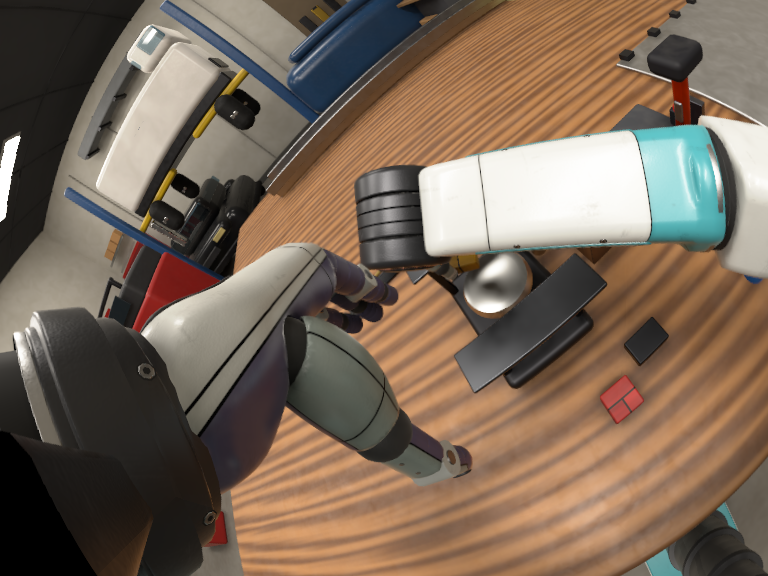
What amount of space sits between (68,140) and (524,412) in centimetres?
878.3

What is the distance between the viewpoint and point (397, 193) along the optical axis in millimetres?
200

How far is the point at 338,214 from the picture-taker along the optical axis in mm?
1044

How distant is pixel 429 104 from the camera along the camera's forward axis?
100.2 cm

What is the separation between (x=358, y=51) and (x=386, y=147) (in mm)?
2359

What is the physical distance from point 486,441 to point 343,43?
10.975 feet

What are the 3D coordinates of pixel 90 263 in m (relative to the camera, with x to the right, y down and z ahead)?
(-7.882, -0.658, 5.614)

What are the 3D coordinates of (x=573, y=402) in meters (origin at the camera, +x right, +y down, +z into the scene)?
(0.266, 0.161, 0.357)

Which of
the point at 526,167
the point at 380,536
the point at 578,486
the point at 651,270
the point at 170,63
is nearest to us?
the point at 526,167

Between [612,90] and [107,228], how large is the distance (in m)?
9.06

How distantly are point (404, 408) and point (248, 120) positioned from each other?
335.2 cm

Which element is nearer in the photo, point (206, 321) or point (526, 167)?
point (206, 321)

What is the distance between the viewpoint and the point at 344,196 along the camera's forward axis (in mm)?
1079

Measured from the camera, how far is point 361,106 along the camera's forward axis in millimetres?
1376

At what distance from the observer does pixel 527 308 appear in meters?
0.33

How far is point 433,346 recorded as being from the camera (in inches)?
22.13

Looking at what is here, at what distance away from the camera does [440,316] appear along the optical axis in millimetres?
582

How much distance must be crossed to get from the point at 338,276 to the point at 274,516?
0.81m

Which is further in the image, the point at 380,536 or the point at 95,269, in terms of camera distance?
the point at 95,269

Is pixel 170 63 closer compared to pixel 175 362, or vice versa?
pixel 175 362

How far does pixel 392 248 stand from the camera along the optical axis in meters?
0.20

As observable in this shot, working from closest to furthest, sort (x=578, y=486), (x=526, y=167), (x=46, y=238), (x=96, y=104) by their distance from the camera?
1. (x=526, y=167)
2. (x=578, y=486)
3. (x=96, y=104)
4. (x=46, y=238)

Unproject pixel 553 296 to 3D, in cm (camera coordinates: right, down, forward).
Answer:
(19.4, 1.0, 31.8)
